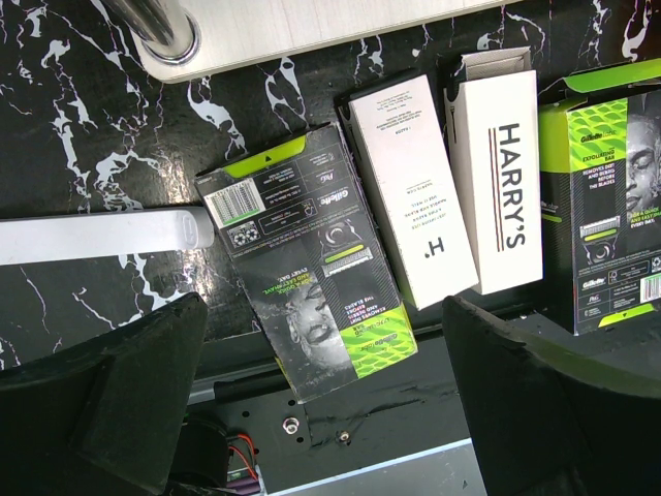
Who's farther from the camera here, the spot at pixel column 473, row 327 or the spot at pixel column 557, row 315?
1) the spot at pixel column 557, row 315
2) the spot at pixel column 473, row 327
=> 1)
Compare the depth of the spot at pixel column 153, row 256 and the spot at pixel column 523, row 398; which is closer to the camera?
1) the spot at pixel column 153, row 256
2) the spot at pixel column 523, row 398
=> 2)
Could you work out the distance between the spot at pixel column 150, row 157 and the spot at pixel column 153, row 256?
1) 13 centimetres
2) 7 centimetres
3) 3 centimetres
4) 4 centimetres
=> 2)
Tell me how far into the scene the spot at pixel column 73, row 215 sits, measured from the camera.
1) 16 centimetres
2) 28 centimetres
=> 2)
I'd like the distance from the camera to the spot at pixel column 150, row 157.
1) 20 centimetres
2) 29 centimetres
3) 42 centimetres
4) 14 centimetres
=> 2)
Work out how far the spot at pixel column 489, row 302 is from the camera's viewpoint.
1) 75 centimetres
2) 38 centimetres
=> 2)
